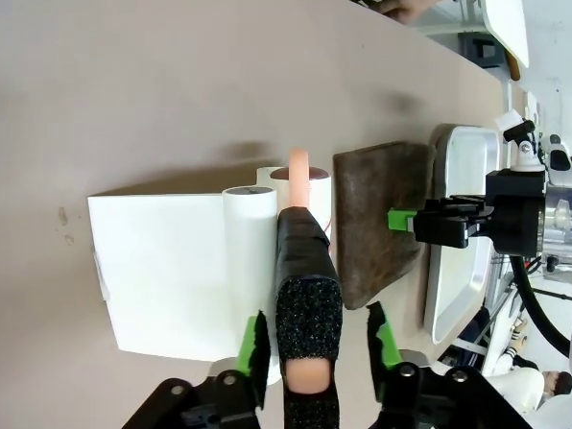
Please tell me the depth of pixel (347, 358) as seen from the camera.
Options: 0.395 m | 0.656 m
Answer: 0.395 m
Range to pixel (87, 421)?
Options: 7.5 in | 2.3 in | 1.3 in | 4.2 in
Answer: 7.5 in
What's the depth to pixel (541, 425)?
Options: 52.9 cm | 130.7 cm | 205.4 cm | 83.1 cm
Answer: 52.9 cm
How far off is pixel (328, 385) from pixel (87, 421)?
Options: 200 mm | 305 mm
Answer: 200 mm
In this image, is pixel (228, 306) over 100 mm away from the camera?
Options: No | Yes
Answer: Yes
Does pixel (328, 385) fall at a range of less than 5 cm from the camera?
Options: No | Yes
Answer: No
